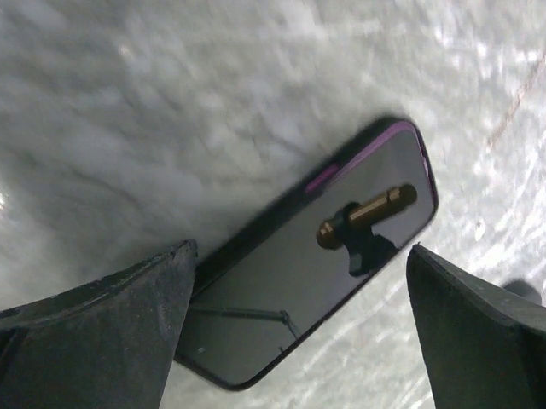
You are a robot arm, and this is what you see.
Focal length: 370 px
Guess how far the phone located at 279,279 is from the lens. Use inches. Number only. 6.8
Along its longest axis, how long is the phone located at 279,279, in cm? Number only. 15.6
